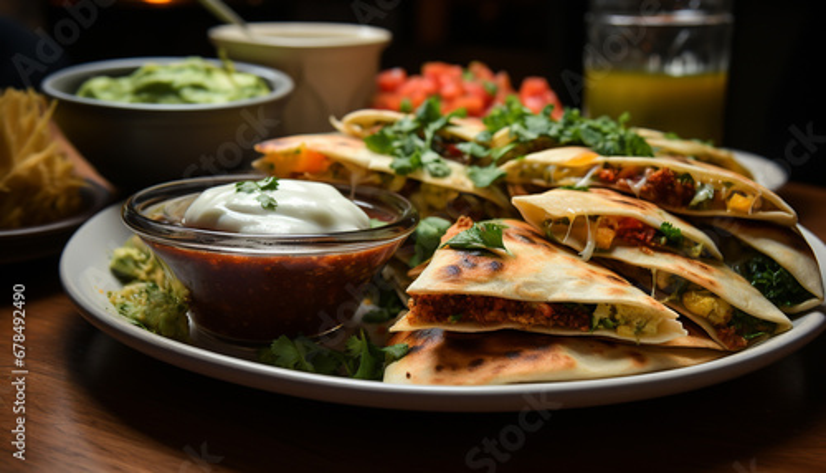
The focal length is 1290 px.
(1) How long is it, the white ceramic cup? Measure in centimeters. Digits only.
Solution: 9.1
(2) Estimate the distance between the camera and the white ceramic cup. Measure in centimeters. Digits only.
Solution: 66.7
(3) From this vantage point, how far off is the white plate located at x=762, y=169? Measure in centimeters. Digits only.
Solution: 60.0
